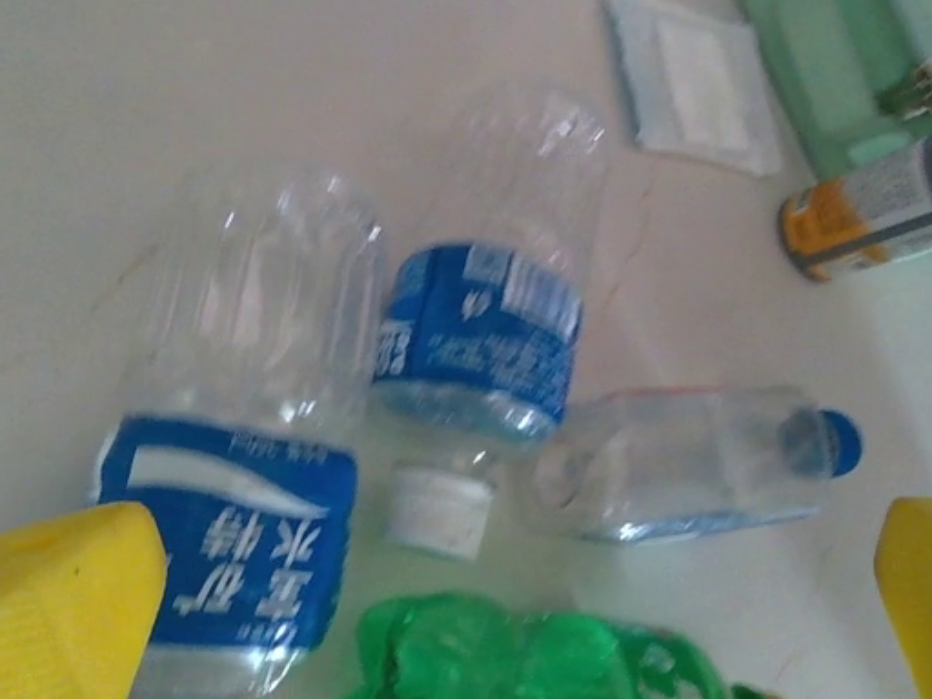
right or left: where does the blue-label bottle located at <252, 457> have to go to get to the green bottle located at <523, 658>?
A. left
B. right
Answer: B. right
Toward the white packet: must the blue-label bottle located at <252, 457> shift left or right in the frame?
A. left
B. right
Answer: B. right
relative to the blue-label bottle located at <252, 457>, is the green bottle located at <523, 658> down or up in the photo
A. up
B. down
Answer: B. down
